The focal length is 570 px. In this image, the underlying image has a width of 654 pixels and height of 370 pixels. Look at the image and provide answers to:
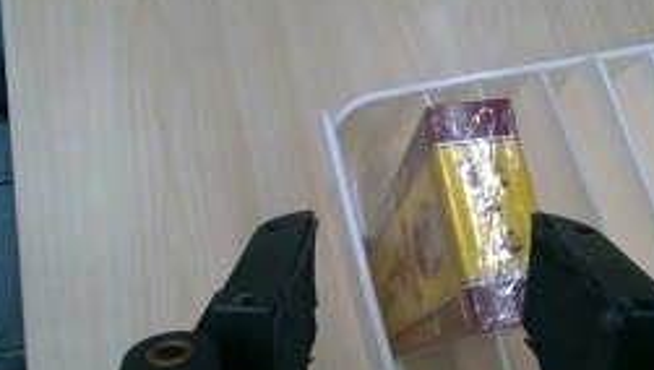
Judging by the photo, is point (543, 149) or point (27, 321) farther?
point (543, 149)

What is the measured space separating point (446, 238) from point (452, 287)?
13 mm

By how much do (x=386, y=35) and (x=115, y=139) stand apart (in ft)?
0.480

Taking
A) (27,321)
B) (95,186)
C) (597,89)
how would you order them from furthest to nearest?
(597,89)
(95,186)
(27,321)

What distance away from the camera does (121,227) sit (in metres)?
0.263

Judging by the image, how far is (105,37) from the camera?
29.7cm

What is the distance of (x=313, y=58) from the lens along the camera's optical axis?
0.297m

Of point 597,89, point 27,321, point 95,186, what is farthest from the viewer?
point 597,89

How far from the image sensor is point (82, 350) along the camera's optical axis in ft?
0.802

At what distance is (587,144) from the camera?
0.284 meters

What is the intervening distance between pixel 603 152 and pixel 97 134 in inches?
9.85

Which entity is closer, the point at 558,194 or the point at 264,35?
the point at 558,194

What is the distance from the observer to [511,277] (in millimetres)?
132

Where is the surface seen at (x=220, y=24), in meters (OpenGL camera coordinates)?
(-0.054, 0.083, -0.302)

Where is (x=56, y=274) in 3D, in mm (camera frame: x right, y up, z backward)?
(-118, -40, -255)

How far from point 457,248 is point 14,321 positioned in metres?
0.314

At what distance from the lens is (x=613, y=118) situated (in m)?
0.286

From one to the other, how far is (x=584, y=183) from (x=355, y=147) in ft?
0.380

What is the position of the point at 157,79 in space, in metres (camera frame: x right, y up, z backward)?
(-0.083, 0.052, -0.290)

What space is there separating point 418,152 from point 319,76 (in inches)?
5.61

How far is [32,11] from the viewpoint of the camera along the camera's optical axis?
0.300 m

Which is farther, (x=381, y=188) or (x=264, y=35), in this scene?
(x=264, y=35)

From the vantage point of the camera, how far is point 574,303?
0.257 feet
